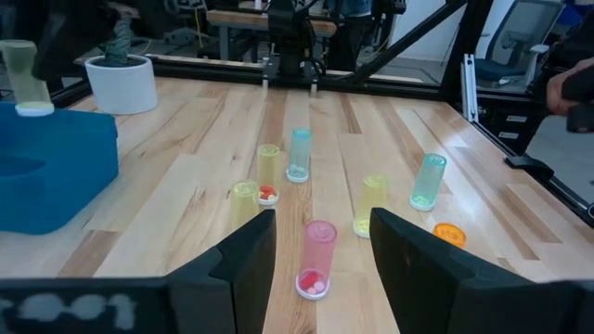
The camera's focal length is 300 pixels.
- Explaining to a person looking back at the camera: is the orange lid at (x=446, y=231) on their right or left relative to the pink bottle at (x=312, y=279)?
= left
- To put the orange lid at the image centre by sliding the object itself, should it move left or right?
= left
